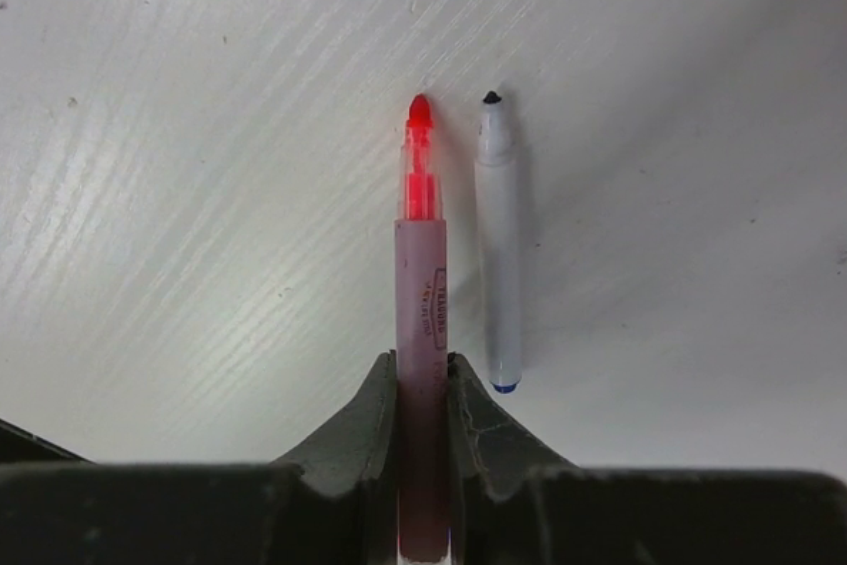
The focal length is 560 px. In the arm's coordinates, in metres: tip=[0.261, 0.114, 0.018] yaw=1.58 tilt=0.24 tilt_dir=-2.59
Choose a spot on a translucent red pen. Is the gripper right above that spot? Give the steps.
Translucent red pen: pixel (421, 298)
Where the gripper would land: (429, 336)
Offset right in the picture ≈ 0.001 m
Offset up in the picture ≈ 0.036 m
Picture right, in the arm's axes = (cos(yaw), sin(yaw)) = (cos(1.58), sin(1.58)) = (-0.009, 1.000)
Picture up, in the arm's axes = (-sin(yaw), cos(yaw)) = (-1.000, -0.009)
Move = offset right × picture right + offset up × picture up = 0.001 × (-0.009, 1.000) + 0.036 × (-1.000, -0.009) = (-0.036, 0.001) m
New position = tip + move = (0.261, 0.114) + (-0.036, 0.001) = (0.225, 0.115) m
Length of the move = √((-0.036)² + 0.001²) = 0.036 m
Lined up (within 0.02 m)? 0.036 ≥ 0.02, so no
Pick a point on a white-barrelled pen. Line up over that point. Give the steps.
White-barrelled pen: pixel (496, 156)
Where the gripper would land: (429, 336)
Offset right in the picture ≈ 0.015 m
Offset up in the picture ≈ 0.059 m
Picture right, in the arm's axes = (cos(yaw), sin(yaw)) = (cos(1.58), sin(1.58)) = (-0.009, 1.000)
Picture up, in the arm's axes = (-sin(yaw), cos(yaw)) = (-1.000, -0.009)
Move = offset right × picture right + offset up × picture up = 0.015 × (-0.009, 1.000) + 0.059 × (-1.000, -0.009) = (-0.059, 0.014) m
New position = tip + move = (0.261, 0.114) + (-0.059, 0.014) = (0.202, 0.128) m
Length of the move = √((-0.059)² + 0.014²) = 0.061 m
Lined up before the move (within 0.02 m)? 0.061 ≥ 0.02, so no
